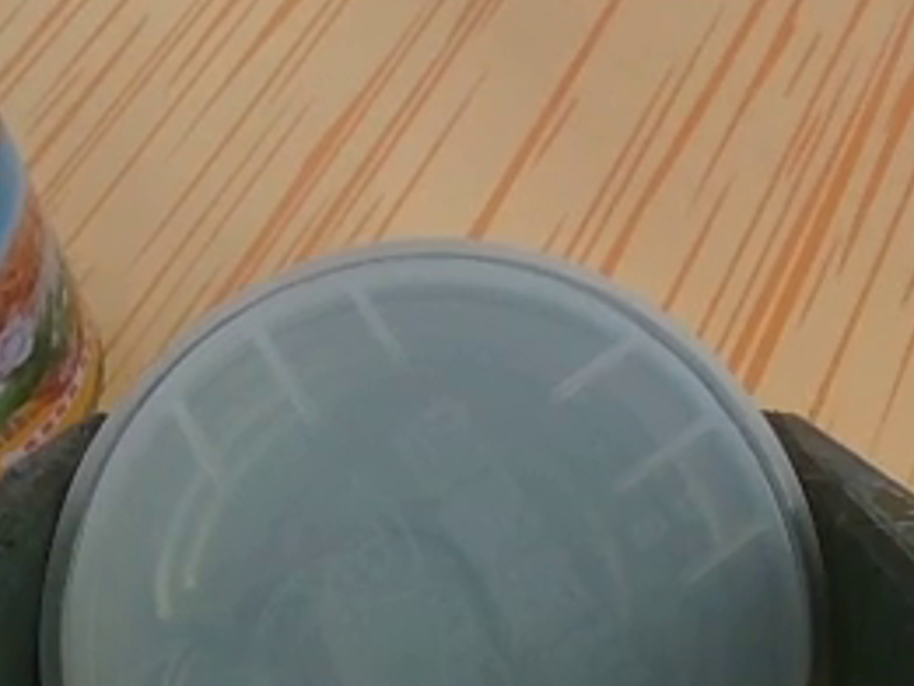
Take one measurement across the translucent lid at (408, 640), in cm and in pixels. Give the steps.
Real size ≈ 6.4 cm
Edge pixels: (47, 640), (814, 640)
Apparent size = 814 - 47 = 767 px
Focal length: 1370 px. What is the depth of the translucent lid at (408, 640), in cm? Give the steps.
Depth = focal length * real size / apparent size = 1370 * 6.4 / 767 = 11.4 cm
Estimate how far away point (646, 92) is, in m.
0.326
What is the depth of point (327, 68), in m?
0.333
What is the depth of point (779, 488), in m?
0.118
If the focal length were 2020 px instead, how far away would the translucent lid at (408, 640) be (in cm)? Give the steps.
Depth = focal length * real size / apparent size = 2020 * 6.4 / 767 = 16.9 cm
